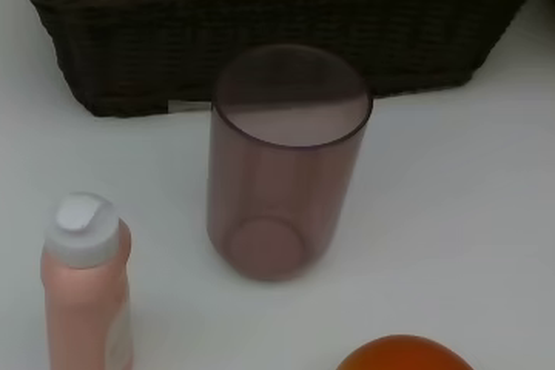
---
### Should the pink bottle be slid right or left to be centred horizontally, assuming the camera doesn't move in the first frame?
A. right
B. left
A

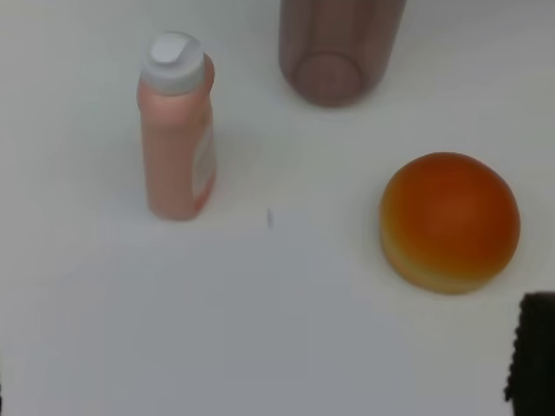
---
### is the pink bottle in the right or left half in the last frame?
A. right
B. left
B

